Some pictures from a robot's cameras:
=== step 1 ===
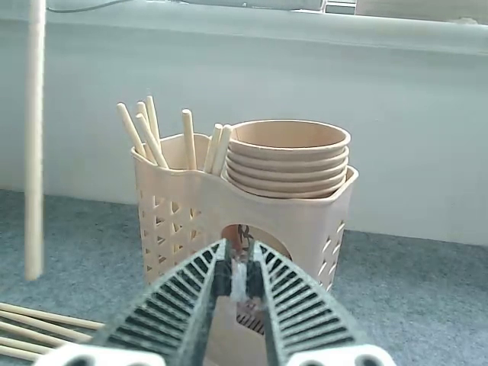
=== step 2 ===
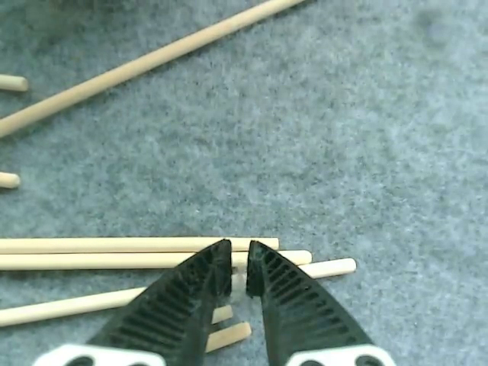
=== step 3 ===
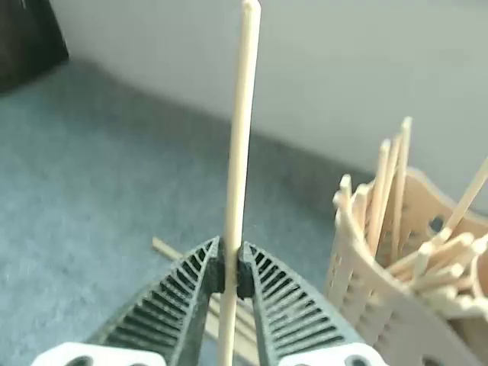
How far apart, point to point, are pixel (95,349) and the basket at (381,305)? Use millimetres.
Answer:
174 millimeters
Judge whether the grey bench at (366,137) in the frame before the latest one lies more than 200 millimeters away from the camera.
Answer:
no
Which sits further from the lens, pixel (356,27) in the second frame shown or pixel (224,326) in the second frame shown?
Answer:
pixel (356,27) in the second frame shown
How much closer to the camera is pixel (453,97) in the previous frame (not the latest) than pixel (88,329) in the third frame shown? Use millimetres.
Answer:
170 millimeters
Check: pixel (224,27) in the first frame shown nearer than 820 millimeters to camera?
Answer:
yes
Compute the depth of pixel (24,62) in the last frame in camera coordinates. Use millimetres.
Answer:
611 millimeters
